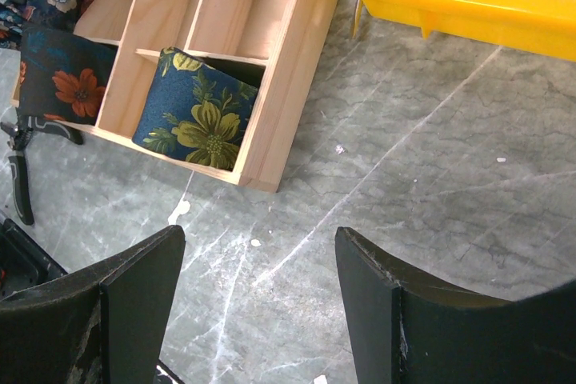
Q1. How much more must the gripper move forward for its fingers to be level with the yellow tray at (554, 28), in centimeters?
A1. 7.0

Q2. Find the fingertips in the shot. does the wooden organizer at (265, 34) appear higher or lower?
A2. higher

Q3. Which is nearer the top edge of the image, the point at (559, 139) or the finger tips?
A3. the point at (559, 139)

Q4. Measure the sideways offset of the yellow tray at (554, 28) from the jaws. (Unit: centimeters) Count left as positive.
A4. -12.9

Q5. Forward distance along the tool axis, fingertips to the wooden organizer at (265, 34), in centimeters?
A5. 20.2

